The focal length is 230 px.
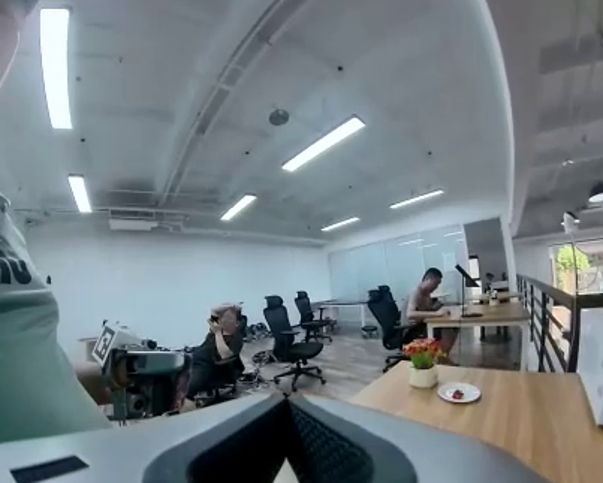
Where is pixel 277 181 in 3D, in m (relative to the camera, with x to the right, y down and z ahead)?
(-0.515, -1.320, 4.968)

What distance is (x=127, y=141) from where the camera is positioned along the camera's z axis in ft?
8.48

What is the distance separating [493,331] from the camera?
3.30 meters

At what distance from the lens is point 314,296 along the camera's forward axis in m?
6.70

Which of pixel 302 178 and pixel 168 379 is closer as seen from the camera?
pixel 168 379

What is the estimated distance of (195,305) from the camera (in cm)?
455.9

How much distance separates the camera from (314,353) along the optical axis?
244.8cm

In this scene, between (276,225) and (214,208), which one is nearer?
(214,208)

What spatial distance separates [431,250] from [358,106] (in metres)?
3.76

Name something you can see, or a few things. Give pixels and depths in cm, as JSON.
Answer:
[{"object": "plate", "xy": [470, 389], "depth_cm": 60.3}]

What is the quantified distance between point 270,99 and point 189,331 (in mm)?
4528

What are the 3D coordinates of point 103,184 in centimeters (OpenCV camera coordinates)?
(-339.0, -114.2, 319.4)

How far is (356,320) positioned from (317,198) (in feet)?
11.34

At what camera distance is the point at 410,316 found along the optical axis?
2.27m

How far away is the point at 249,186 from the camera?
16.181ft

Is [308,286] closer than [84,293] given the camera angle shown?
No

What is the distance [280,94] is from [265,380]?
3.68m

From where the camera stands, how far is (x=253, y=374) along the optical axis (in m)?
2.58
